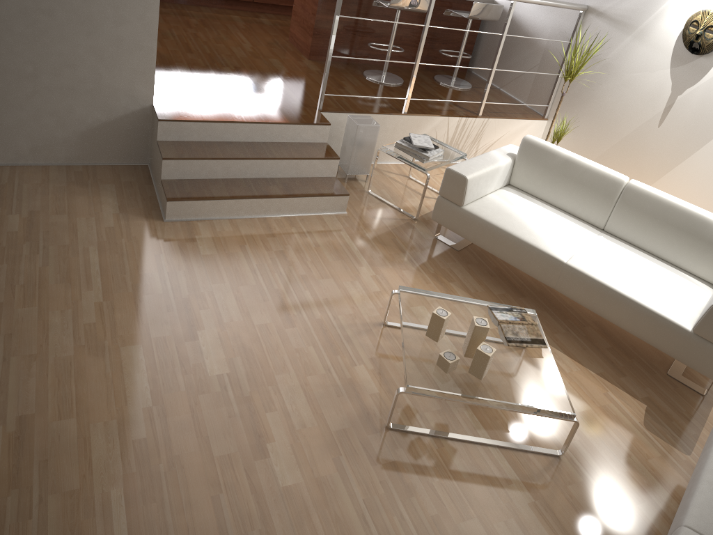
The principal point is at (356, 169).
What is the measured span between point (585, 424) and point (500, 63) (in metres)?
4.09

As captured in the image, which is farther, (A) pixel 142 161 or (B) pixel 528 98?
(B) pixel 528 98

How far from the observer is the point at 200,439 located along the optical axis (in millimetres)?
2376

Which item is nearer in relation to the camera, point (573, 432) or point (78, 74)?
point (573, 432)

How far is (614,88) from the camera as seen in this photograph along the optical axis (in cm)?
497

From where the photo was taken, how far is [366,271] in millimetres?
3634

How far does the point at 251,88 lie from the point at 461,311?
2.55 m

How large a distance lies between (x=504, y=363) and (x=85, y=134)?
2.96m

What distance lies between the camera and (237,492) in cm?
221

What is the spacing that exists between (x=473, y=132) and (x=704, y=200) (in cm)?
186

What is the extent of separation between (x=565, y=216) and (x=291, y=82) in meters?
2.44

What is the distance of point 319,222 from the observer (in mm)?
4029

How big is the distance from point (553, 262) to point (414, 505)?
5.41 feet

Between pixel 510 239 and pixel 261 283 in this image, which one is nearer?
pixel 261 283

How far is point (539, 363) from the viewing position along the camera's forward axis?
280 centimetres

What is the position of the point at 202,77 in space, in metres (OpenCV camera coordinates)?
(-1.20, -0.72, 4.75)

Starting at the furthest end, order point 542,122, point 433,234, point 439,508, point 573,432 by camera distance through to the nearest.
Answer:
point 542,122, point 433,234, point 573,432, point 439,508

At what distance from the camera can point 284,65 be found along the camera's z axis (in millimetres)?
5466

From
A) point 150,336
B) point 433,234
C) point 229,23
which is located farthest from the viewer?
point 229,23

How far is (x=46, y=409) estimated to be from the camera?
2356 mm

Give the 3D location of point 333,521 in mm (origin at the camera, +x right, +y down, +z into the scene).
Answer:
(-81, 1259, 2185)

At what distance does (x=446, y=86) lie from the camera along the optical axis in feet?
19.4

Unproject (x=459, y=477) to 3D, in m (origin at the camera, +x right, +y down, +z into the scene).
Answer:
(0.41, 1.24, 2.46)
